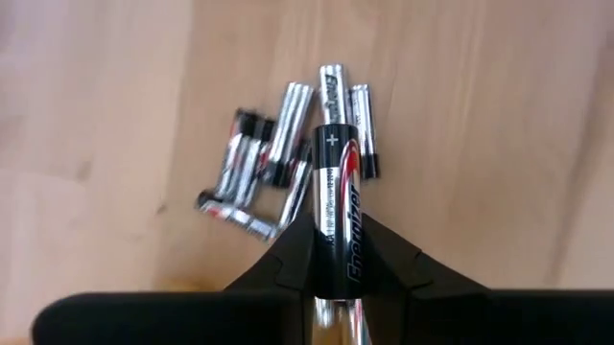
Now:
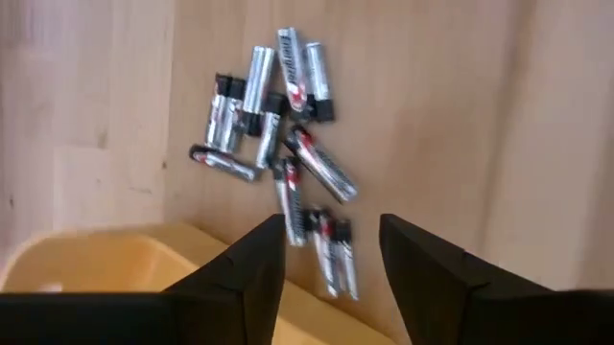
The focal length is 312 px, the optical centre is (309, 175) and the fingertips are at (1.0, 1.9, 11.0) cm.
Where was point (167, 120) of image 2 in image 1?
[171, 158]
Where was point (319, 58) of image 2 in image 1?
[367, 104]
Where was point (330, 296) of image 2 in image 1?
out of view
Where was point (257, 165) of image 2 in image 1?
[279, 223]
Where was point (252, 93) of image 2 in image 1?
[282, 138]
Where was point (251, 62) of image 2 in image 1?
[284, 101]
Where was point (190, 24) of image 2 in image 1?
[210, 47]
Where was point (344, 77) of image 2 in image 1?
[393, 126]
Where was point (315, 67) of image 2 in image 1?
[361, 114]
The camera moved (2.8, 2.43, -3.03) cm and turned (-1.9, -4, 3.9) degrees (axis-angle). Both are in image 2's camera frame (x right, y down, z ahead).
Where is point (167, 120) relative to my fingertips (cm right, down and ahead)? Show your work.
In image 1: (171, 158)
Lens distortion: small
With the camera's turn undone = (171, 158) rotated by (1.9, 4, -3.9) degrees = (195, 157)
Shift in y = 157 - 120 = 37 px
Pixels from centre = 157 - 175 = -18 px
Depth = (focal length × move down - pixels from centre × move ahead) / shift = (312 × 2.43 - (-18) × (-3.03)) / 37 = (758.16 - 54.54) / 37 = 703.62 / 37 = 19.0 cm
Right of the camera = (x - centre x) × depth / focal length = (167 - 309) × 19.0 / 312 = -8.6 cm
Down from the camera = (y - centre y) × depth / focal length = (120 - 175) × 19.0 / 312 = -3.3 cm
From the fingertips = (right, down, depth) - fingertips = (-8.6, -3.3, 19.0) - (1.0, 1.9, 11.0) = (-9.6, -5.2, 8.0) cm
Is that point where the fingertips would close? no
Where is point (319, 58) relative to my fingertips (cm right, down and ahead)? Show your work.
In image 1: (367, 104)
Lens distortion: small
With the camera's turn undone = (367, 104) rotated by (1.9, 4, -3.9) degrees = (385, 87)
Shift in x = 385 - 319 = 66 px
Pixels from centre = 385 - 309 = 76 px
Depth = (focal length × move right - pixels from centre × move ahead) / shift = (312 × 2.8 - 76 × (-3.03)) / 66 = (873.6 - (-230.28)) / 66 = 1103.88 / 66 = 16.7 cm
Right of the camera = (x - centre x) × depth / focal length = (319 - 309) × 16.7 / 312 = 0.5 cm
Down from the camera = (y - centre y) × depth / focal length = (58 - 175) × 16.7 / 312 = -6.3 cm
From the fingertips = (right, down, depth) - fingertips = (0.5, -6.3, 16.7) - (1.0, 1.9, 11.0) = (-0.5, -8.2, 5.7) cm
Is that point where the fingertips would close? no
